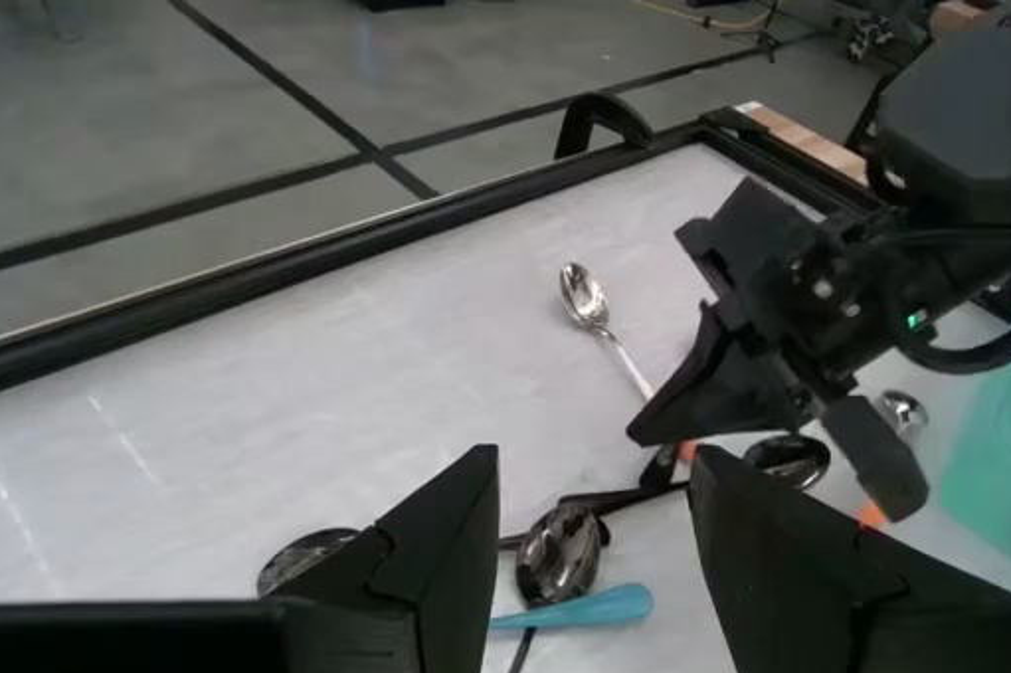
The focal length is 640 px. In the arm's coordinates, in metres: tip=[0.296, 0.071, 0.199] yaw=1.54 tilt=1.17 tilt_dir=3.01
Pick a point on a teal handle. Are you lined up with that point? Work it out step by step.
Teal handle: at (620, 604)
Where the gripper would land, going straight down: below the picture
Gap right in the picture ≈ 0.071 m
Gap up in the picture ≈ 0.072 m
Picture right, in the arm's axes = (cos(yaw), sin(yaw)) = (cos(1.54), sin(1.54)) = (0.031, 1.000)
Picture up, in the arm's axes = (-sin(yaw), cos(yaw)) = (-1.000, 0.031)
Move = gap right · picture right + gap up · picture up = 0.071 · (0.031, 1.000) + 0.072 · (-1.000, 0.031) = (-0.070, 0.073) m
Target = tip + move = (0.296, 0.071) + (-0.070, 0.073) = (0.226, 0.144) m
Distance to move = √((-0.070)² + 0.073²) = 0.101 m
Lined up (within 0.02 m)? 0.101 ≥ 0.02, so no
